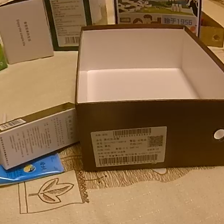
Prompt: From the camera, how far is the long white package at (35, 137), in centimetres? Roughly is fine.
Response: Around 39 cm.

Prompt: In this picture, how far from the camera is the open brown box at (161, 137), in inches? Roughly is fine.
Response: Around 14 in.

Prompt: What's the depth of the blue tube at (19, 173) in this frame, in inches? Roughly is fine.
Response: Around 15 in.

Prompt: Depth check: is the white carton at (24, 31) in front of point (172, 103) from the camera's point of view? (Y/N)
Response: N.

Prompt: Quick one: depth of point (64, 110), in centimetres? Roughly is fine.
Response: Around 42 cm.

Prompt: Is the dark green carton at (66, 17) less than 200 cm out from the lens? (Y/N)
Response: Y.

